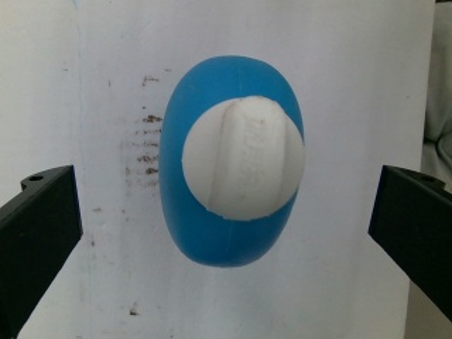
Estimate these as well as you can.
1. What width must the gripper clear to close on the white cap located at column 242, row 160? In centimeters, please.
Something like 3.2 centimeters.
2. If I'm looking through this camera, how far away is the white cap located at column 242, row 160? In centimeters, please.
That's 7.4 centimeters.
